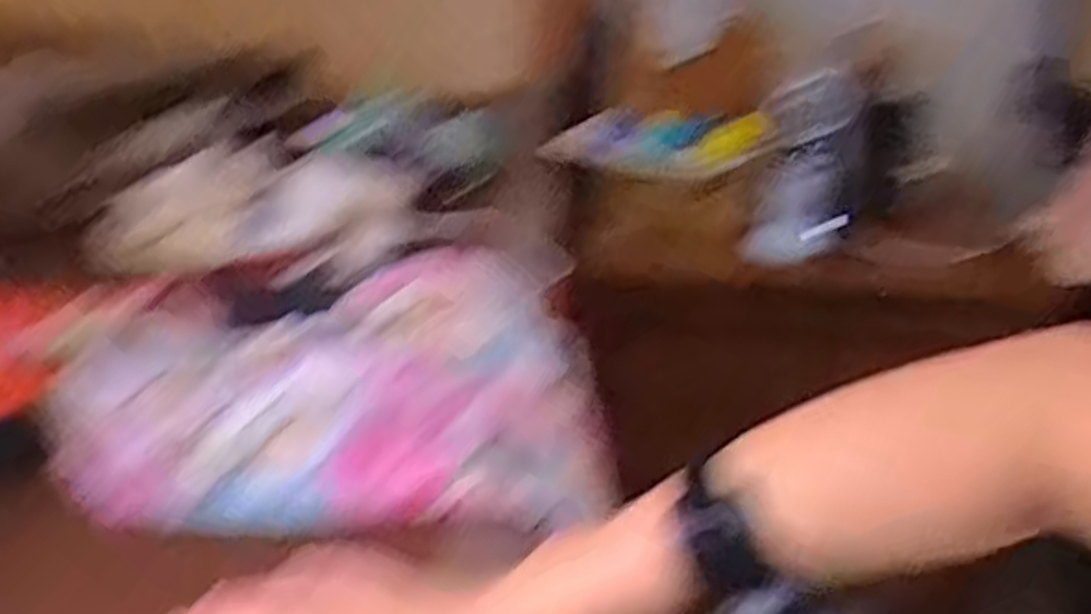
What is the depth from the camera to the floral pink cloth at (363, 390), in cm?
59.1
